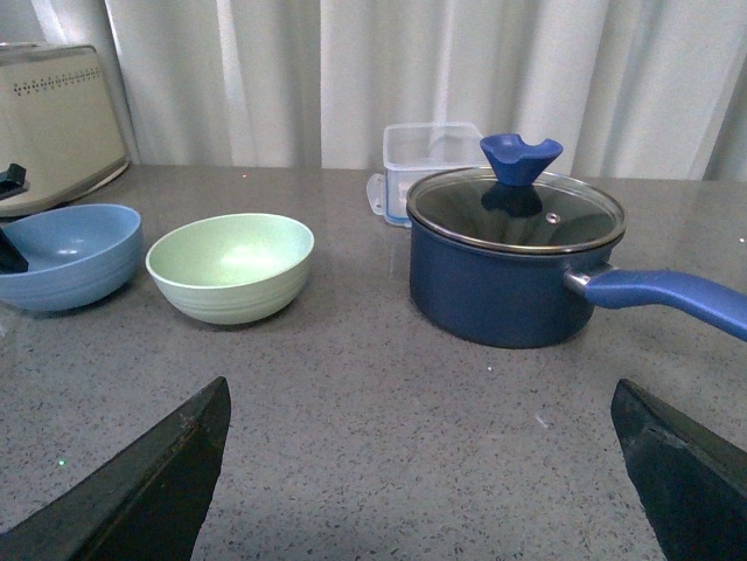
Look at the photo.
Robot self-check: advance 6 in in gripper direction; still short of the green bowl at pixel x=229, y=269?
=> Yes
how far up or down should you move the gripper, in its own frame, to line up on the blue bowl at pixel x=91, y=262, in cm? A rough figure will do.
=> Move 9 cm down.
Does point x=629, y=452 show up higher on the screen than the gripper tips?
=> No.
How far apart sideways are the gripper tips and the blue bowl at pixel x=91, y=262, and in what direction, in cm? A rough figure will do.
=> I'd say 23 cm left.
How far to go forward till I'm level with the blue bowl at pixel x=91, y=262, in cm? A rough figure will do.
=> 24 cm more.
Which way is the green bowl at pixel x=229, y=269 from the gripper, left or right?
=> For the green bowl at pixel x=229, y=269, it's left.
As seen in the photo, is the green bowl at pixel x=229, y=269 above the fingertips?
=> Yes.
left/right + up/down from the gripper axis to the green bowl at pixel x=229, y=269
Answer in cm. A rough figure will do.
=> You'd move 14 cm left and 13 cm down.
